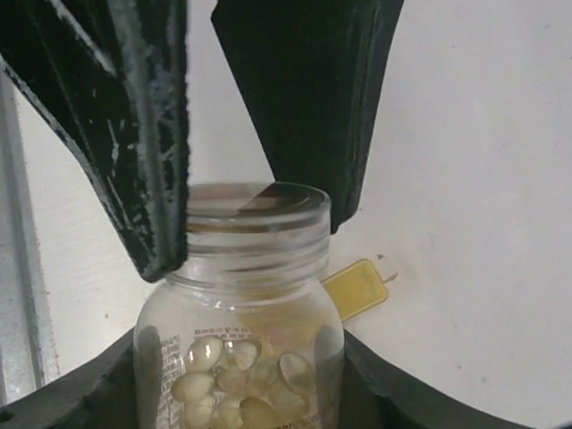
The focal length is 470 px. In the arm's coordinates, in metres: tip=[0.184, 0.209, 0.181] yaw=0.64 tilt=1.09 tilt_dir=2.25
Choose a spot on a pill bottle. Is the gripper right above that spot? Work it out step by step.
Pill bottle: at (240, 380)
Where the gripper would land: (240, 330)
Offset right in the image ~ 0.004 m
Offset up in the image ~ -0.014 m
Image right, in the arm's axes = (cos(yaw), sin(yaw)) = (cos(0.64), sin(0.64)) = (0.802, 0.597)
Image up, in the arm's axes = (-sin(yaw), cos(yaw)) = (-0.597, 0.802)
Move = offset right * image right + offset up * image up = 0.004 * (0.802, 0.597) + (-0.014) * (-0.597, 0.802) = (0.012, -0.009) m
New position = tip + move = (0.184, 0.209) + (0.012, -0.009) = (0.196, 0.200) m
Distance to move = sqrt(0.012**2 + (-0.009)**2) = 0.015 m
Lined up (within 0.02 m)? 0.015 < 0.02, so yes
